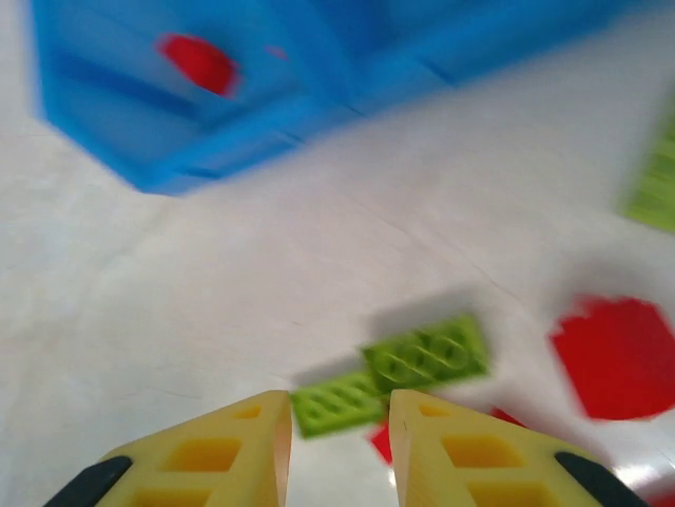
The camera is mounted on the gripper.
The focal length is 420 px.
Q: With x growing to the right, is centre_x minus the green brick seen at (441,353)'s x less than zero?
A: yes
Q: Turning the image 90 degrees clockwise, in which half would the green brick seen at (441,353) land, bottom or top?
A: bottom
